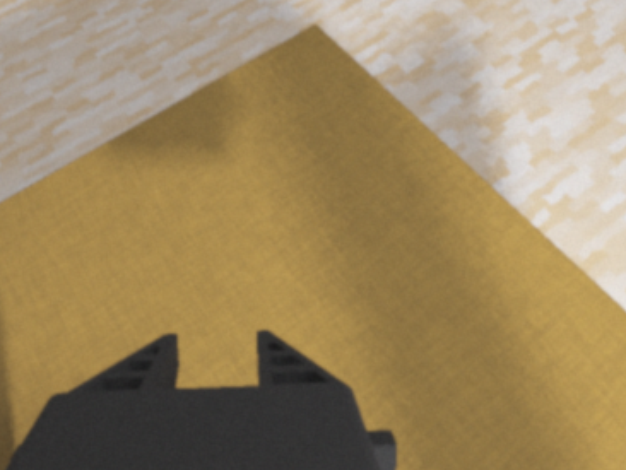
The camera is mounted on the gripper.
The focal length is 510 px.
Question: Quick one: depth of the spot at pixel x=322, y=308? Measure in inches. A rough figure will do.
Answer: 11 inches

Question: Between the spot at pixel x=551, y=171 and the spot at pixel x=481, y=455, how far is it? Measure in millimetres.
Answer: 1066 millimetres

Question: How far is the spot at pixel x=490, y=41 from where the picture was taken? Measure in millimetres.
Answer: 1334 millimetres

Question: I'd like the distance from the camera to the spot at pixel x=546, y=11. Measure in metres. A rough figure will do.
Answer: 1.38 metres

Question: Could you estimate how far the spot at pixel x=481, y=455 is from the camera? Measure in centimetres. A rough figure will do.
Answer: 25 centimetres

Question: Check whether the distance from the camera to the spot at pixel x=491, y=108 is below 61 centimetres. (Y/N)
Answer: N

